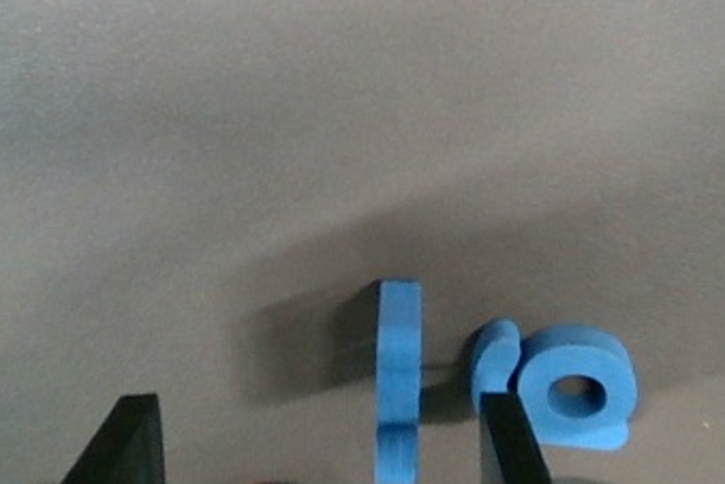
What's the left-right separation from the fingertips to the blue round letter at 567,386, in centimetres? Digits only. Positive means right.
5.1

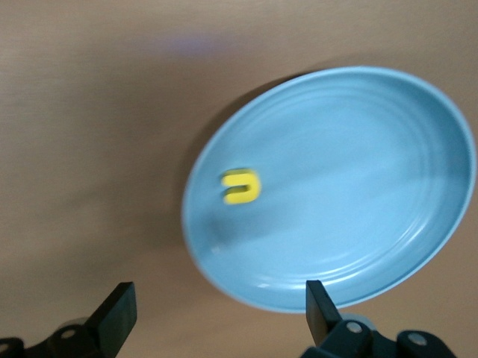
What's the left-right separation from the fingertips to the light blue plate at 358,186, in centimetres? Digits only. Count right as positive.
9.9

